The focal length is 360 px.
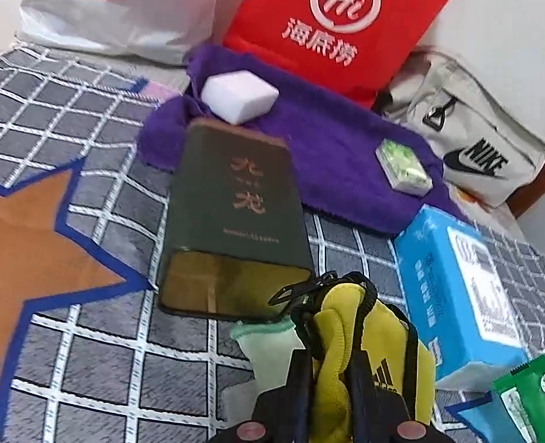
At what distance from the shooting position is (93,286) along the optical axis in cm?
19.2

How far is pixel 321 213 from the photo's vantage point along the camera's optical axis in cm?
32.9

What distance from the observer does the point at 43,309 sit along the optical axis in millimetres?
169

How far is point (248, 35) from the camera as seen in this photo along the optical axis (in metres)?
0.421

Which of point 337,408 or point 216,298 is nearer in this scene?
point 337,408

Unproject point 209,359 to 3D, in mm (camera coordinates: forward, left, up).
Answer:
(193, 37, -77)

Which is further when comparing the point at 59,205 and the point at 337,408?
the point at 59,205

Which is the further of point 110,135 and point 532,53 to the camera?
point 532,53

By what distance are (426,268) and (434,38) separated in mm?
447

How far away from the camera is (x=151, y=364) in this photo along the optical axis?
0.178m

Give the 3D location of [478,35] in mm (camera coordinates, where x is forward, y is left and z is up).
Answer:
(498, -340, 343)

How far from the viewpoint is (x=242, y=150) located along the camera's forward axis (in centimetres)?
23.7

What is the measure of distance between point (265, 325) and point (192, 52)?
348 mm

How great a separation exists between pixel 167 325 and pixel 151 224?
76mm

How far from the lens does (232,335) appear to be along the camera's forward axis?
20.6cm

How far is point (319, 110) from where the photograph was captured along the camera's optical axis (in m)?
0.459

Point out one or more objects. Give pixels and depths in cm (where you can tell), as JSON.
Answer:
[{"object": "dark green box", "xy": [233, 213], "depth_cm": 19.2}, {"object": "white sponge", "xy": [239, 96], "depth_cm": 33.7}, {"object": "purple towel", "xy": [333, 143], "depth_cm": 43.0}, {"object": "brown star mat", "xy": [4, 248]}]

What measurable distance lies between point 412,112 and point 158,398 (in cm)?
49.8
